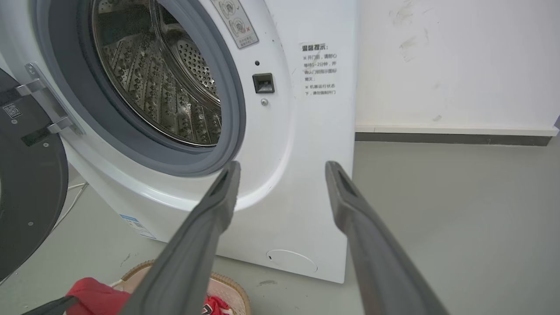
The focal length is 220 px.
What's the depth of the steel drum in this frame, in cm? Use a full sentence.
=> The steel drum has a depth from the camera of 60.8 centimeters.
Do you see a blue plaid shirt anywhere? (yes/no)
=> no
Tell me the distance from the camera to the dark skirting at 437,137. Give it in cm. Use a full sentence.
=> The range from the camera to the dark skirting at 437,137 is 80.6 centimeters.
